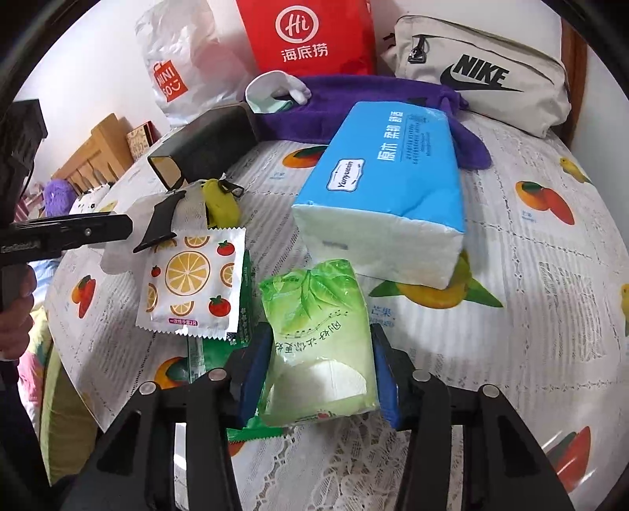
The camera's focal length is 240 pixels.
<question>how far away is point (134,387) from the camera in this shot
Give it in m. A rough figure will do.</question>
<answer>Approx. 0.13 metres</answer>
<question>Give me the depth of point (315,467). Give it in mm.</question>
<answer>Approx. 91 millimetres</answer>
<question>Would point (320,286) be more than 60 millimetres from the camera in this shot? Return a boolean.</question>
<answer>True</answer>
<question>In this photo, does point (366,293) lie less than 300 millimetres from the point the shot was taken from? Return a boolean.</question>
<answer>True</answer>
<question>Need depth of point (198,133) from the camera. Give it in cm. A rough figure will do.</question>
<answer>Approx. 20 centimetres</answer>
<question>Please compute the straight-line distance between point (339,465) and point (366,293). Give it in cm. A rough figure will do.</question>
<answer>Approx. 10 centimetres</answer>
